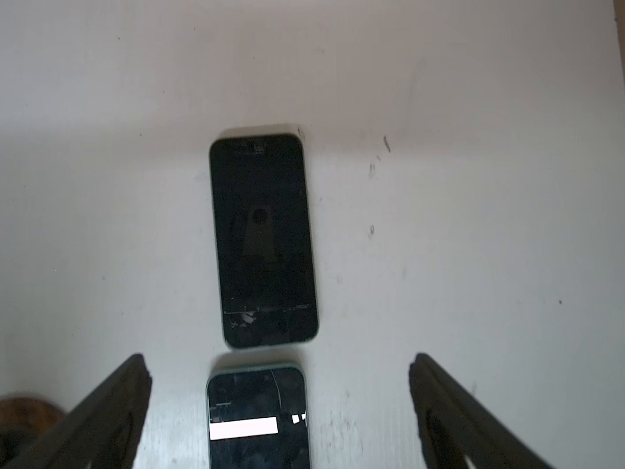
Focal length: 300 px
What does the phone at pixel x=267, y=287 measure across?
Best guess: 7.0 centimetres.
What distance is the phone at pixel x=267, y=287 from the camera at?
21.9 centimetres, roughly.
